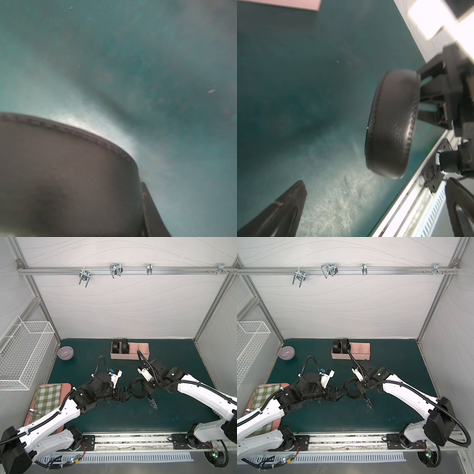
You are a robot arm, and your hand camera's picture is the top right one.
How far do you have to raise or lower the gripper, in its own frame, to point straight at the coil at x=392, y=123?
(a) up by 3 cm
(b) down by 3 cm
(a)
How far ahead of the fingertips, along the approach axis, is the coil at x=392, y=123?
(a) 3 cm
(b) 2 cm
(a)
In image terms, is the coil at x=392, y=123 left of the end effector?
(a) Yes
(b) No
(b)
